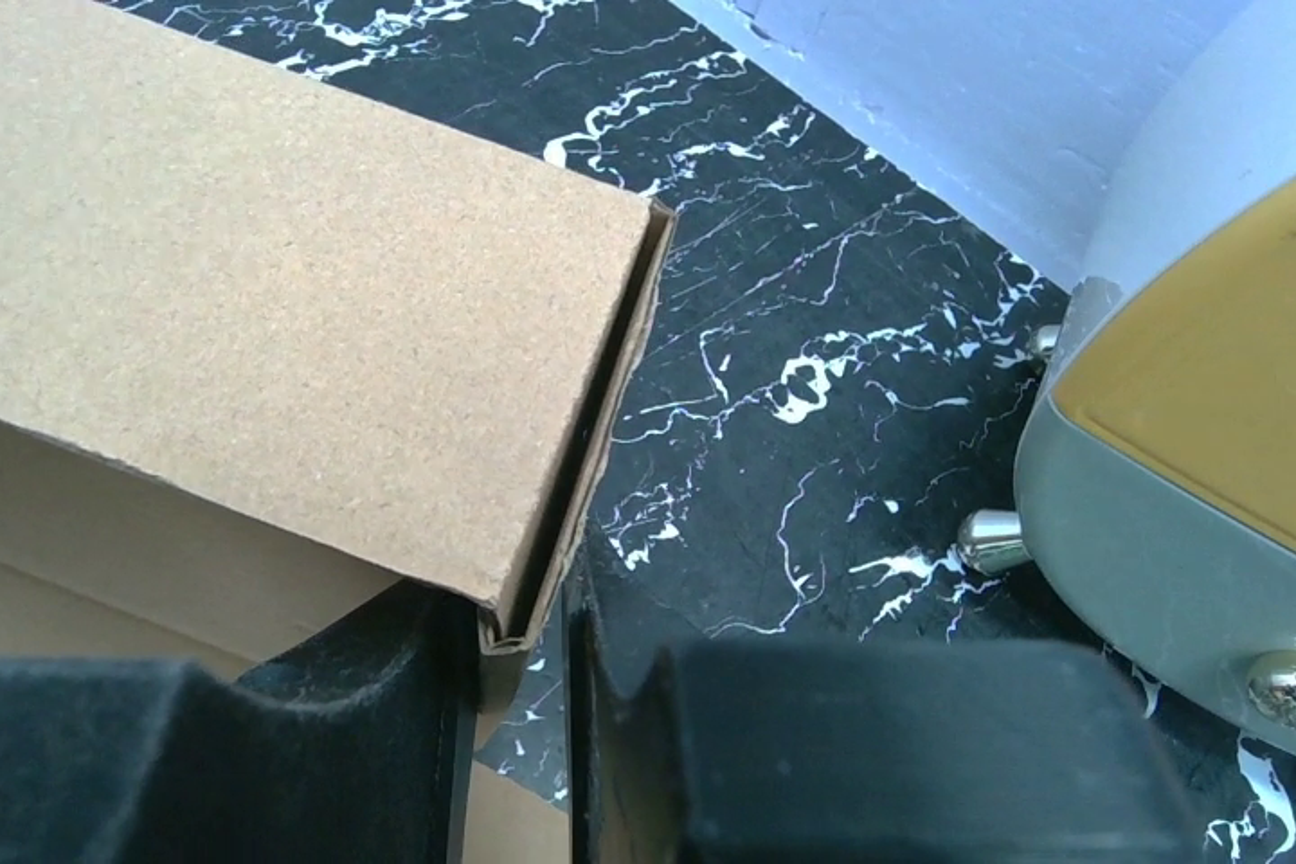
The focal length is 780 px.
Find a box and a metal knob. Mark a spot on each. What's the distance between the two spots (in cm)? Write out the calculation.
Box: pixel (225, 324), depth ≈ 8.6 cm
Metal knob: pixel (1284, 684), depth ≈ 23.0 cm
Gap in the image plane ≈ 26.7 cm
Depth gap = 23.0 − 8.6 = 14.4 cm
Total distance = √(gap in the image plane² + depth gap²) = √(26.7² + 14.4²) = 30.3 cm
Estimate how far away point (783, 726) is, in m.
0.03
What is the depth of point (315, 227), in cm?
9.3
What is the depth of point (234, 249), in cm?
9.1
